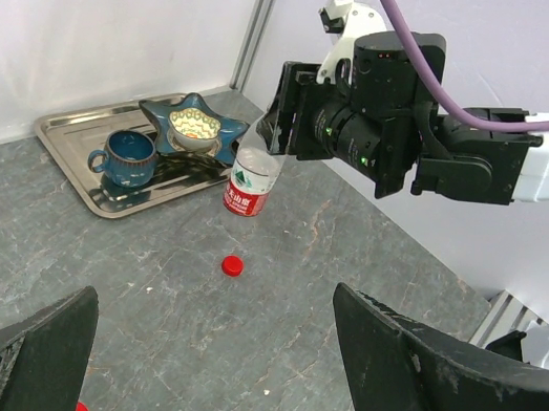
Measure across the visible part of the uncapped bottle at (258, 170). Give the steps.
Real size: about 6.4 cm
Edges: (234, 163), (277, 177)
Size in the image = sqrt((277 - 234)^2 + (177 - 163)^2) = 45 px
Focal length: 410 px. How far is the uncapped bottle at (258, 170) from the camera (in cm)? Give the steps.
Depth = focal length * real size / size in the image = 410 * 6.4 / 45 = 58.3 cm
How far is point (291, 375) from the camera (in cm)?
53.5
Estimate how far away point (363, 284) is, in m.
0.676
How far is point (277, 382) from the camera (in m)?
0.524
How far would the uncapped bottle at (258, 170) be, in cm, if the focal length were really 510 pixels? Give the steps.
Depth = focal length * real size / size in the image = 510 * 6.4 / 45 = 72.5 cm
